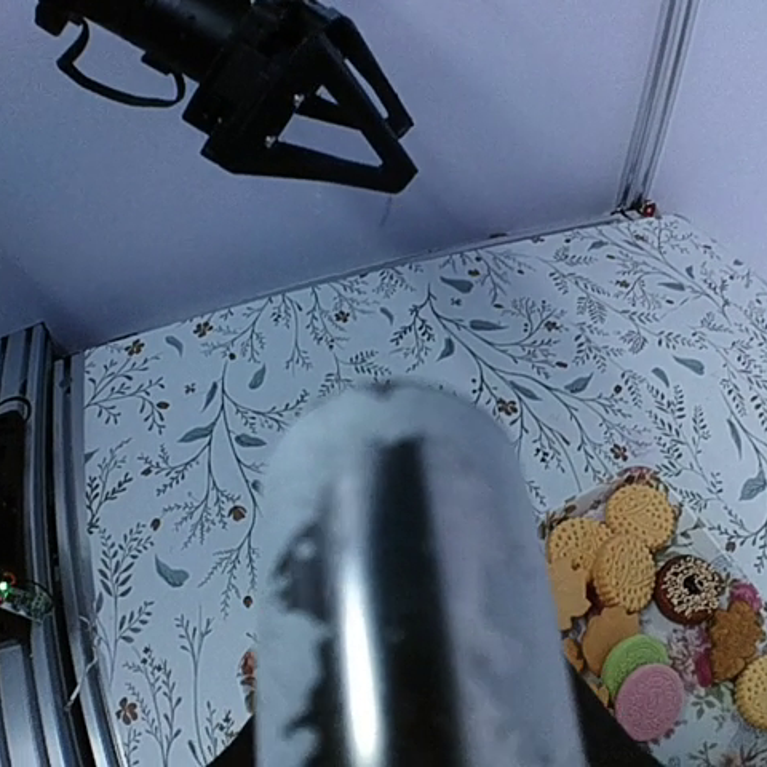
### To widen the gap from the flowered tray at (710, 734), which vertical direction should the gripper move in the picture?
up

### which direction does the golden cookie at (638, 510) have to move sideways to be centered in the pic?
left

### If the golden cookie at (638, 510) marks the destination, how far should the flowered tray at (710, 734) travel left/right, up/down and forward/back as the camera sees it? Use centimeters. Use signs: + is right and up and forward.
(-2.5, +11.8, +9.1)

